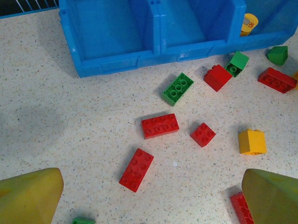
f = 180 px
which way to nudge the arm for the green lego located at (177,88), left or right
right
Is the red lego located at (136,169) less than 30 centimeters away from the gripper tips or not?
yep
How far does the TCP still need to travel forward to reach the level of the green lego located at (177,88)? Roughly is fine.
27 centimeters
